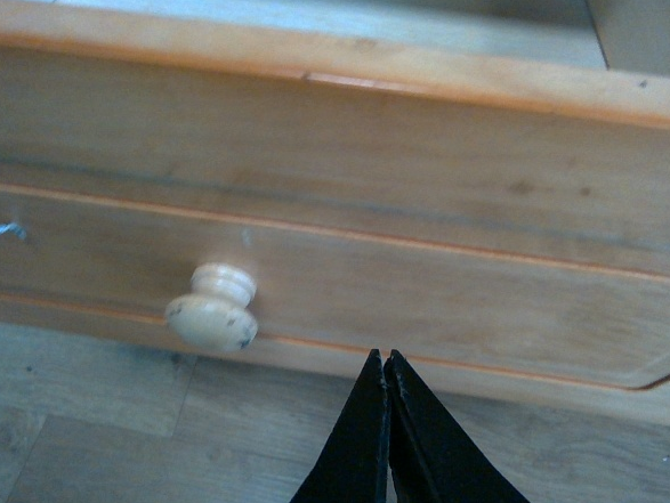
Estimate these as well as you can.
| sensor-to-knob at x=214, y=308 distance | 11.9 centimetres |
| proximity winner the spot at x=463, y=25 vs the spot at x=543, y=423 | The spot at x=463, y=25 |
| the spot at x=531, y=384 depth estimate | 16.2 centimetres |
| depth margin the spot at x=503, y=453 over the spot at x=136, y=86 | 34.0 centimetres |
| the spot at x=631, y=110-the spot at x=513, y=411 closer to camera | The spot at x=631, y=110 |
